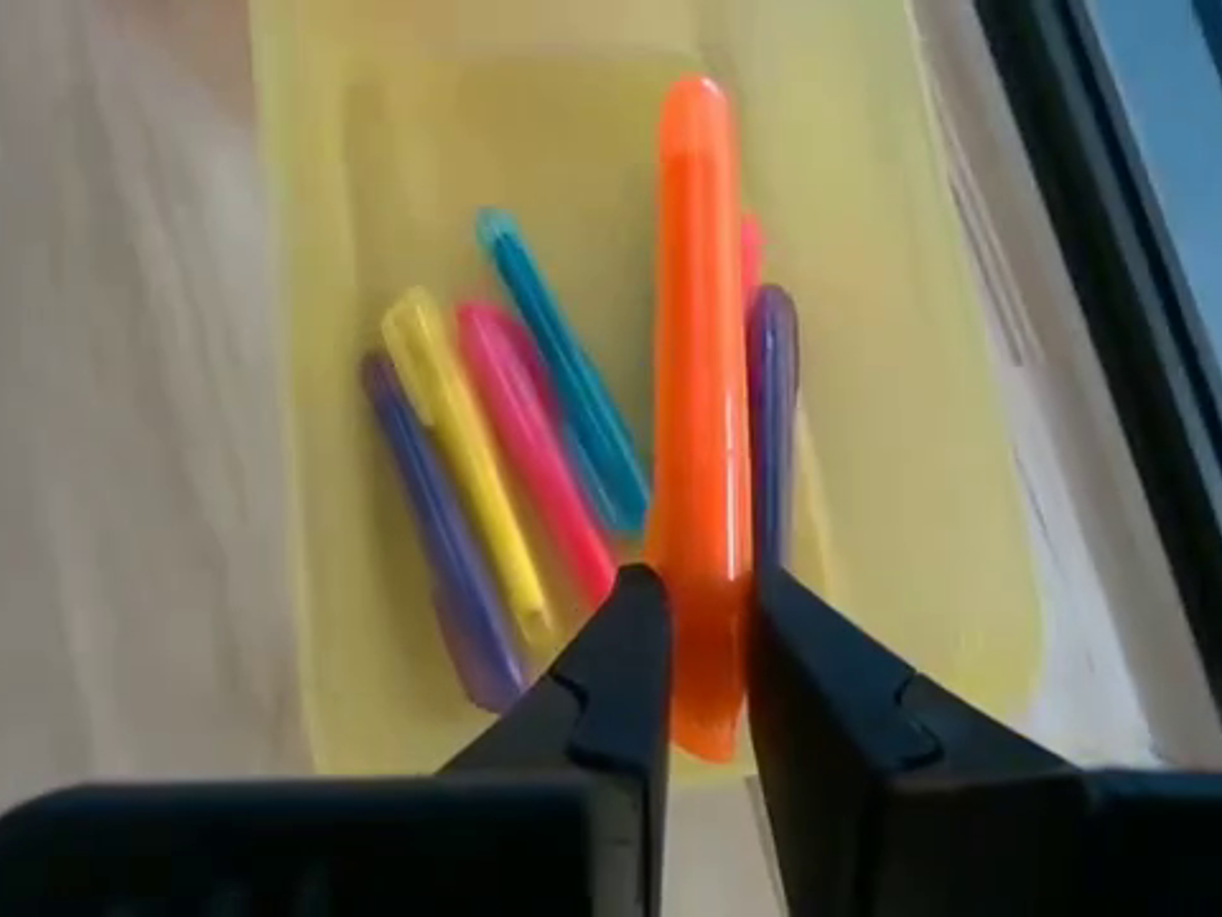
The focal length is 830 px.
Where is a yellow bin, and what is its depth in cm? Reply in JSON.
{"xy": [355, 154], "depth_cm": 21.2}
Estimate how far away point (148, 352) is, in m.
0.19
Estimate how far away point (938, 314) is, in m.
0.20
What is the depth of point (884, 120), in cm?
20.6
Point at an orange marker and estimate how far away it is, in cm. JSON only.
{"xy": [693, 383], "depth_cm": 10.2}
